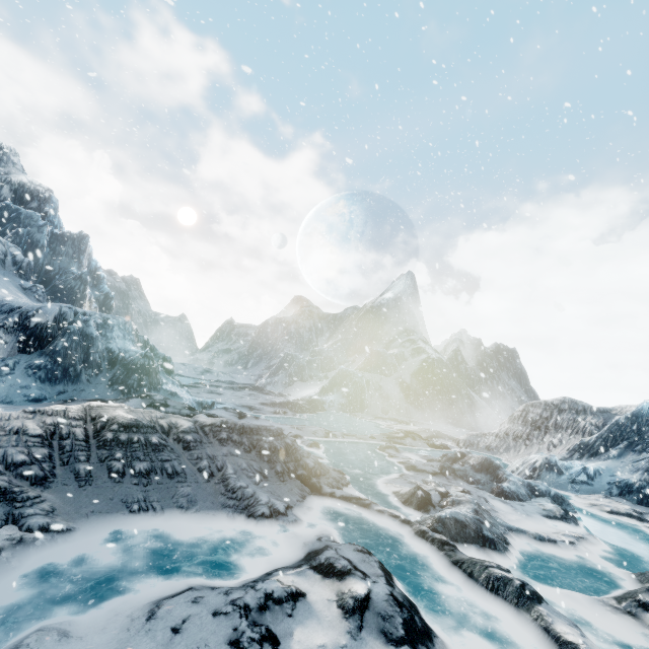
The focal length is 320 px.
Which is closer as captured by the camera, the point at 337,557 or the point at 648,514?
the point at 337,557

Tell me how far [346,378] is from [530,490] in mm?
34740

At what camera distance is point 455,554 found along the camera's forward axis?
677cm

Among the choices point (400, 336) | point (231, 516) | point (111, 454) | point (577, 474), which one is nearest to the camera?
point (231, 516)

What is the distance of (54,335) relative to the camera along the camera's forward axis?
1788 centimetres

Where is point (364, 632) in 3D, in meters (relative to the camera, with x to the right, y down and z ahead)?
(0.50, 3.84, 4.05)

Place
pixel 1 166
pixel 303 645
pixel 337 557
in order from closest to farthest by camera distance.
pixel 303 645 < pixel 337 557 < pixel 1 166

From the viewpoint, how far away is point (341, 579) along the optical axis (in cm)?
481

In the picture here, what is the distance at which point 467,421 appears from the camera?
45.1 m

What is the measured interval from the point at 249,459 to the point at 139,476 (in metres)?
2.86

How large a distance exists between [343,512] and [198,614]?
537cm

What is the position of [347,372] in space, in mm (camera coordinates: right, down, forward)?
(3368, 7111, 47906)

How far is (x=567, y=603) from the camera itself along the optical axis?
594 centimetres

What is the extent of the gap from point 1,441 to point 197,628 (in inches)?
228

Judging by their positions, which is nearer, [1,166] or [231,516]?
[231,516]

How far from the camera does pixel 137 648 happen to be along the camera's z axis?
3.40 m

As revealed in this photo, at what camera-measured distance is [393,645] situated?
3910mm

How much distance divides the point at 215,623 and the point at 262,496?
159 inches

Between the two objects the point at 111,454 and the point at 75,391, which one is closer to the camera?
the point at 111,454

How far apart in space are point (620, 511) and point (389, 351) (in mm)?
47255

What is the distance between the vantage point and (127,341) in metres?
21.3

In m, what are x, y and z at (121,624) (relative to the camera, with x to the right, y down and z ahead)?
(-2.37, 3.49, 3.78)

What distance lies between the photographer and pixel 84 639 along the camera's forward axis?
3512 millimetres
